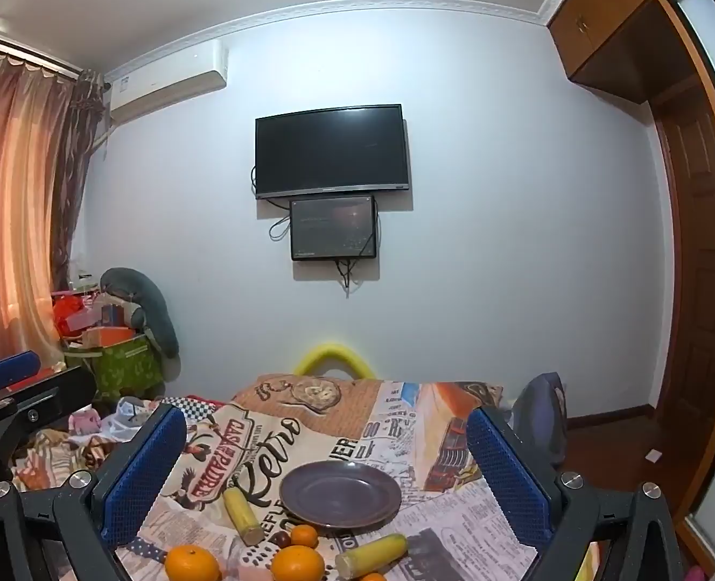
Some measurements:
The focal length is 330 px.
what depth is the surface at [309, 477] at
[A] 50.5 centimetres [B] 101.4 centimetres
[A]
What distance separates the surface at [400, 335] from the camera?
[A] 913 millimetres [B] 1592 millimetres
[B]
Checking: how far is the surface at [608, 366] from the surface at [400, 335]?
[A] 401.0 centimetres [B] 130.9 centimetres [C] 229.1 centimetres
[B]
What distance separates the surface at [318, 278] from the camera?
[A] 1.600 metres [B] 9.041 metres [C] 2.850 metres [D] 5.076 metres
[A]
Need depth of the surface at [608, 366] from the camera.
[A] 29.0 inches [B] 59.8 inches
[B]
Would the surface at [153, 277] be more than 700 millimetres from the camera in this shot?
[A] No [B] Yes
[B]
